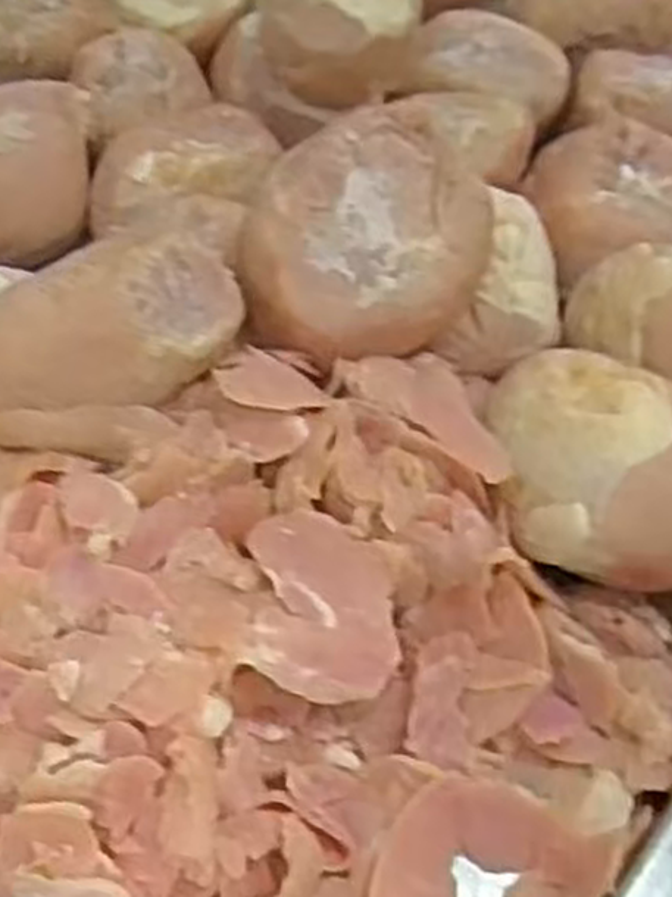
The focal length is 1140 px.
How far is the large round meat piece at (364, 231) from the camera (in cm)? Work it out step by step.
Endpoints: (239, 235), (492, 235)
Real size ≈ 14.7 cm
Size in pixels = 492 - 239 = 253 px
Depth = focal length · real size / size in pixels = 1140 · 14.7 / 253 = 66.2 cm
